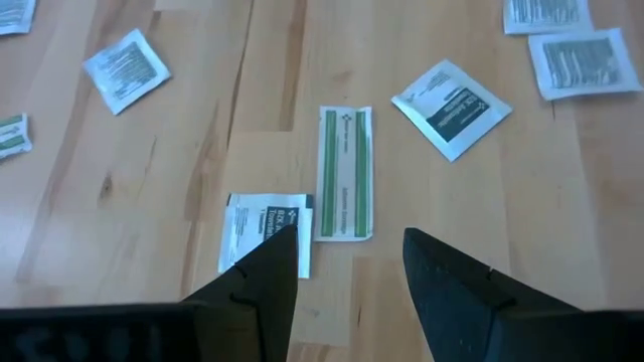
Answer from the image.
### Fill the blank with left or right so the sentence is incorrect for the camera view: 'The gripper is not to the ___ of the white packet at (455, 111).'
Left.

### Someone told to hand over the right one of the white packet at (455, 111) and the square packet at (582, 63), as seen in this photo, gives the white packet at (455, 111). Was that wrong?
Yes.

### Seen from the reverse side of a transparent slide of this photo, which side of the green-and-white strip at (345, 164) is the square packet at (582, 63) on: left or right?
Left.

